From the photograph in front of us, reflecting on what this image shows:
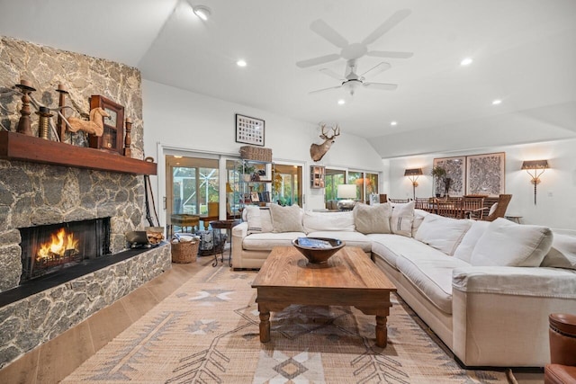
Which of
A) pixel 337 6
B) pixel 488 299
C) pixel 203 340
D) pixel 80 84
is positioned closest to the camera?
pixel 488 299

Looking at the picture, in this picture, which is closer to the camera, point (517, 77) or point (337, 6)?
point (337, 6)

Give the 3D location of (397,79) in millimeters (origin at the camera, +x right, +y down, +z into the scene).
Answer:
(1645, -1693, 3744)

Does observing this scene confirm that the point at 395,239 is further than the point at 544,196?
No

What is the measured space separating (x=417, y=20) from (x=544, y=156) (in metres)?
5.70

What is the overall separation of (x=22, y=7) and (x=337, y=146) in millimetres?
5974

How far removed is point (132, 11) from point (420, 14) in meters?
2.73

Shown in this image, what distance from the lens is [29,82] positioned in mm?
1977

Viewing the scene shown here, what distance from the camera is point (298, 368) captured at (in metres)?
1.57

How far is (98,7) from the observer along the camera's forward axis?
2.21m

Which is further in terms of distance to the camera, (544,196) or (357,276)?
(544,196)

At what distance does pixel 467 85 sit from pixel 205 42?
3.95 metres

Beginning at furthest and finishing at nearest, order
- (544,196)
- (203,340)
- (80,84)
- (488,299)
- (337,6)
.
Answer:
(544,196) > (80,84) > (337,6) > (203,340) > (488,299)

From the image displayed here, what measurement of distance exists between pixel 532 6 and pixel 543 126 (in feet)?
13.1

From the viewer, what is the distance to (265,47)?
2900 millimetres

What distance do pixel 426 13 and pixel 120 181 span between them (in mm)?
3830

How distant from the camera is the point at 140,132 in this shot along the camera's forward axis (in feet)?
11.7

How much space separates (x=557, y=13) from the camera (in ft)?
7.80

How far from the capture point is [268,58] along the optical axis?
10.3ft

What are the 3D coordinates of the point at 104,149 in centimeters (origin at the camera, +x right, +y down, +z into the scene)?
(-210, -49, 286)

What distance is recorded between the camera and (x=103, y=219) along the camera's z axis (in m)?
2.96

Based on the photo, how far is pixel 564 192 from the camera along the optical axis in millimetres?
5332

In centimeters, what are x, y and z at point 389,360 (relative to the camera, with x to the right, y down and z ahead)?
(67, 112, 166)
